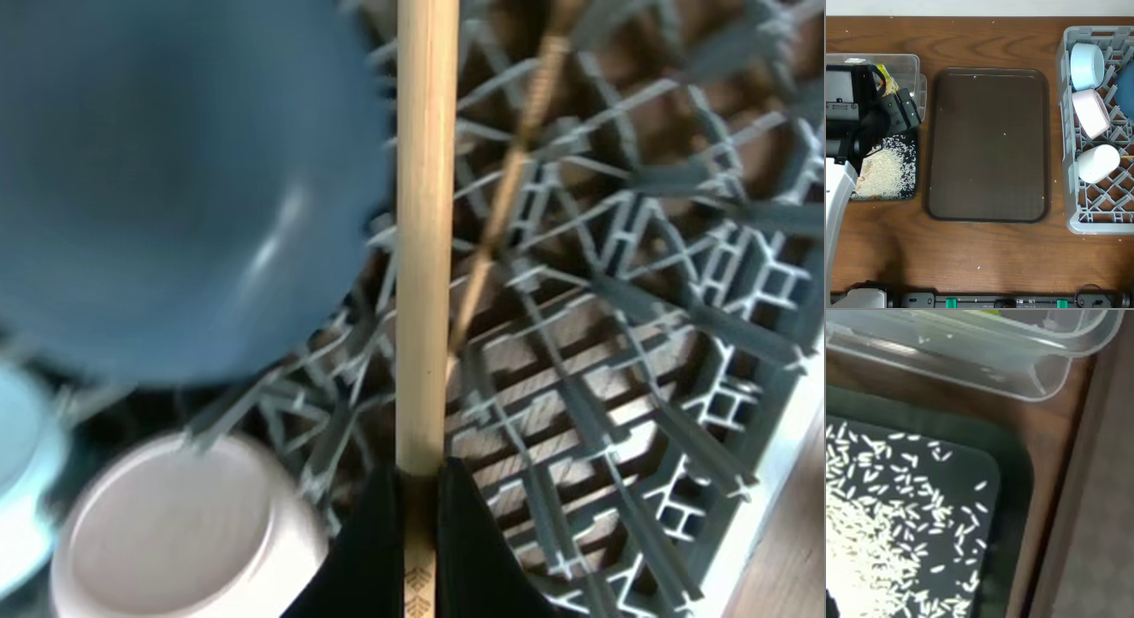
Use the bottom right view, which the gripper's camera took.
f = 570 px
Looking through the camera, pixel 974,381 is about 301 millimetres away.
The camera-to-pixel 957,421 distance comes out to 299 millimetres.
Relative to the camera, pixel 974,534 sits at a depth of 299 millimetres.
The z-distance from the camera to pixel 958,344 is 276 millimetres.
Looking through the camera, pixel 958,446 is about 300 millimetres away.
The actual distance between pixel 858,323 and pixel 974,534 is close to 118 millimetres.
